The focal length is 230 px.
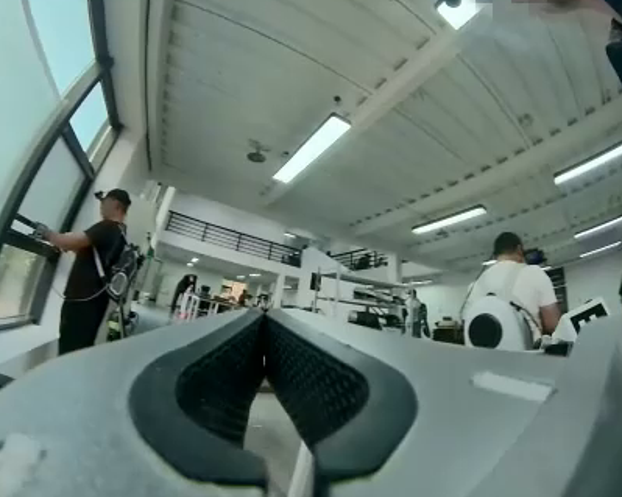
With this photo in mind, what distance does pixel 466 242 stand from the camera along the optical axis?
435.8 cm

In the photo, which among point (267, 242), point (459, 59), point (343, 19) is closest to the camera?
point (343, 19)

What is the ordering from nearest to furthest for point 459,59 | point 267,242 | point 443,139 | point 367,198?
point 459,59, point 443,139, point 367,198, point 267,242

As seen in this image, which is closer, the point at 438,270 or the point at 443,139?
the point at 443,139

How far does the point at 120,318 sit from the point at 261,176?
8.325ft

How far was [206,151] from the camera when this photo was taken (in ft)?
8.652

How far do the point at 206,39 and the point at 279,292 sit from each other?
3.760 m

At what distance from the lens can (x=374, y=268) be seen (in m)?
4.857

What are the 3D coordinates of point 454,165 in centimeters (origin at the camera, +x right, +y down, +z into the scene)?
(174.2, -88.5, 256.7)

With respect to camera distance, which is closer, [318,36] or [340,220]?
[318,36]

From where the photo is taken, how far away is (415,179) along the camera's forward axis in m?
2.928

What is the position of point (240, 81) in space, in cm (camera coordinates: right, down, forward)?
(-55.6, -141.6, 160.2)

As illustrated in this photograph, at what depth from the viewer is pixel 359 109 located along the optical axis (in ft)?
6.040

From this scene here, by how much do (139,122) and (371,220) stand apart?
12.403ft

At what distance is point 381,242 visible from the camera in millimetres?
4682

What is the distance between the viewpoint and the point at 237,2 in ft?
3.071

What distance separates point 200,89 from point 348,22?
1.426 meters

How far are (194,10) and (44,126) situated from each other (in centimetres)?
130.6

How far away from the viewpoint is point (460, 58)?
4.238 feet

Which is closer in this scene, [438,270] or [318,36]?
[318,36]

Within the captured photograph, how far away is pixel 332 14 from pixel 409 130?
1338 millimetres

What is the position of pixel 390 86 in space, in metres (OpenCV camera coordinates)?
(0.673, -1.195, 1.533)

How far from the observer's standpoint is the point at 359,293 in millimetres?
4169
